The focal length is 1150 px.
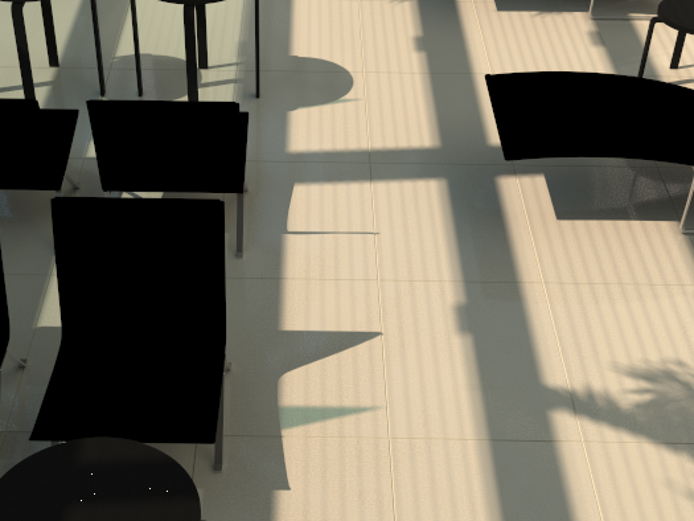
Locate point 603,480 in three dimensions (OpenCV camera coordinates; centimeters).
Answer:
(105, 91, 472)

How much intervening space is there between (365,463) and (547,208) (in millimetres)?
2239

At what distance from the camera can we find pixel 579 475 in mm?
4741

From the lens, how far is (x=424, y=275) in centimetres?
585

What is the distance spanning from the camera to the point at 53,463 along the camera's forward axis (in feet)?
11.8

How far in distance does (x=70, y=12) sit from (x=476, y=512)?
17.2ft

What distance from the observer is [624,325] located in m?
5.57

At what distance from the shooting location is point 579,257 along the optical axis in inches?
237

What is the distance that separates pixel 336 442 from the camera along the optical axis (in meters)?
4.84

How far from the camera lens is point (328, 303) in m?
5.63

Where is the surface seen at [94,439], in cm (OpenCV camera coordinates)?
(-83, 59, 371)

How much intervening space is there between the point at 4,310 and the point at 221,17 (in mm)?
3937

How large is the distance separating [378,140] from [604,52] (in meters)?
1.98

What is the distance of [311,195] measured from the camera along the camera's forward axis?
253 inches

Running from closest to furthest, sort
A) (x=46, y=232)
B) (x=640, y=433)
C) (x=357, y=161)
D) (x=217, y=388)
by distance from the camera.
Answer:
(x=217, y=388) < (x=640, y=433) < (x=46, y=232) < (x=357, y=161)

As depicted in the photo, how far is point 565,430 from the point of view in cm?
496

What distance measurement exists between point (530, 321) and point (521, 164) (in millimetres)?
1465

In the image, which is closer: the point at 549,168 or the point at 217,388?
the point at 217,388

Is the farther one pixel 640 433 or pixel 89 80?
pixel 89 80

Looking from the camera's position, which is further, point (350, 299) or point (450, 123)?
point (450, 123)

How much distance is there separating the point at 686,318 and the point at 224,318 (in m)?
2.28

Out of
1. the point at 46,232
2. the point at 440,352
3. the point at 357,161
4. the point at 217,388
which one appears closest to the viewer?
the point at 217,388

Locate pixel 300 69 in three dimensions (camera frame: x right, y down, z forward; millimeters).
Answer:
(-306, -1227, 7654)
